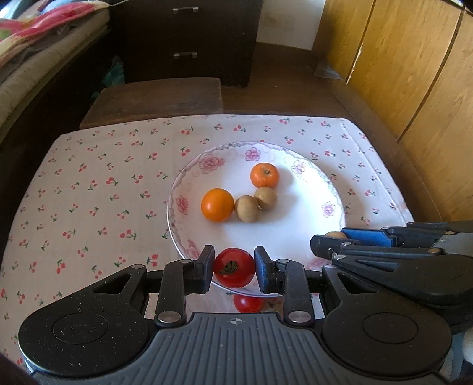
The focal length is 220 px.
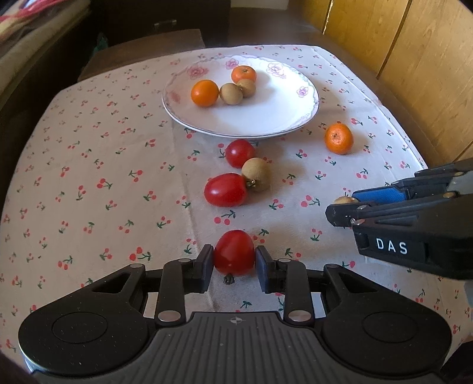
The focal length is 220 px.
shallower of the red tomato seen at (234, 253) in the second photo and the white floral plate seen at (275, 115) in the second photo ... the red tomato
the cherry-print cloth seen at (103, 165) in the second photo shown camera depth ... 21.4 centimeters
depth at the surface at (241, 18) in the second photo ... 99.8 centimeters
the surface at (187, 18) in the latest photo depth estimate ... 68.6 centimeters
